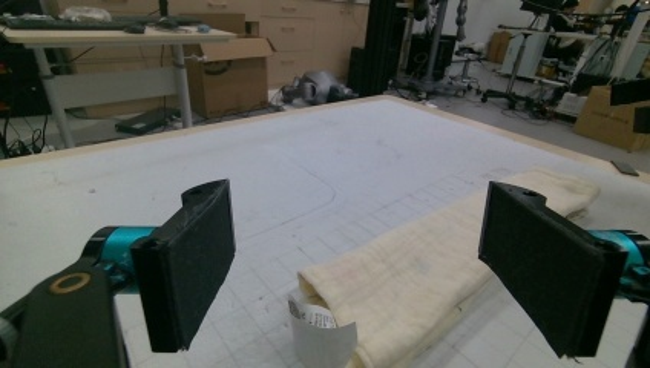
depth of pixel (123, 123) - 2.06 m
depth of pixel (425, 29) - 3.79 m
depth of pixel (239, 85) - 2.37 m
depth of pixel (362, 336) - 0.17 m
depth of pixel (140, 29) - 1.30 m
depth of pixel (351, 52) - 3.12 m
